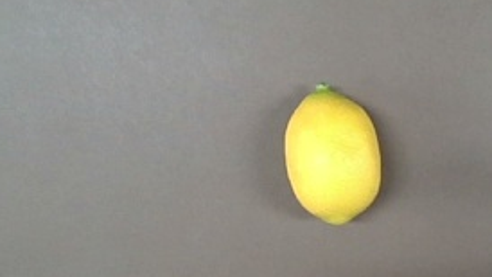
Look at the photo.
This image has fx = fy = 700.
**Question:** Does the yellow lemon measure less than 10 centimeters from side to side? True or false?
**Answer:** true

